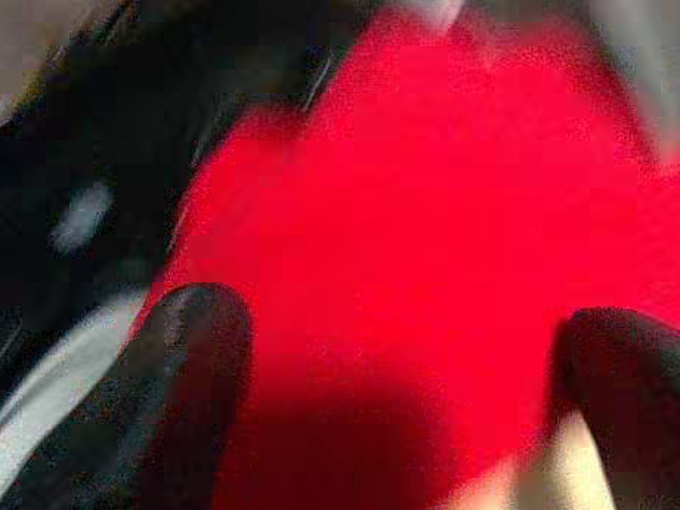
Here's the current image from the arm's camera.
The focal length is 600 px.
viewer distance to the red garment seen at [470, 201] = 118 mm
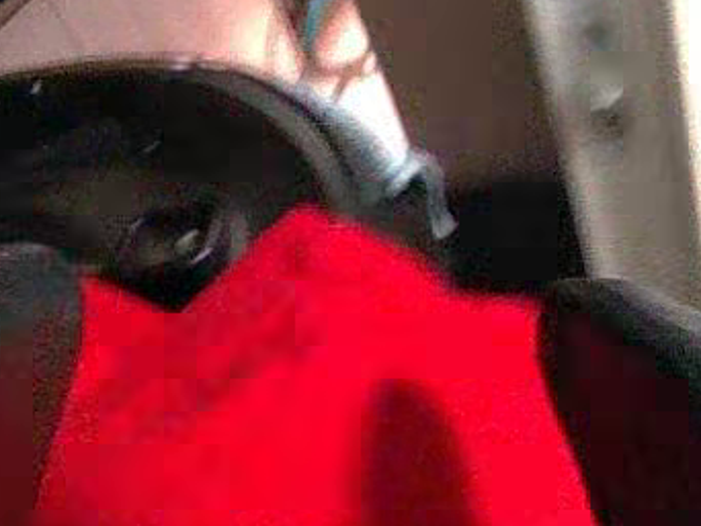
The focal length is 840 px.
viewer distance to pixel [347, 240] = 179 mm
